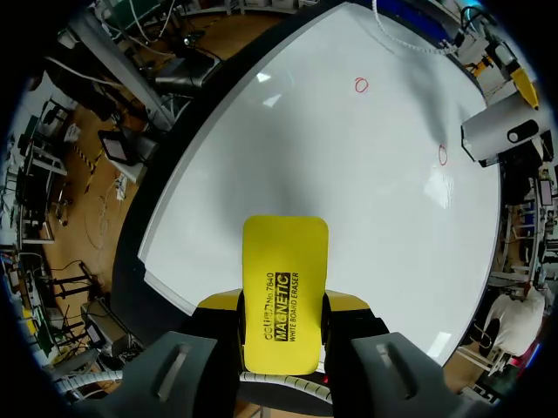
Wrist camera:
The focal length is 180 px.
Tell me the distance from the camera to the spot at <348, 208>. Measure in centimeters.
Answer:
about 19.1 centimeters
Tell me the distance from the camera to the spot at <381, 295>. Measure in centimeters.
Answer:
about 18.2 centimeters
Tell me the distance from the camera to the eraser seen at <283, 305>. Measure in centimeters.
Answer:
about 8.8 centimeters
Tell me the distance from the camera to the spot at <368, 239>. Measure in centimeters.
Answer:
about 18.8 centimeters
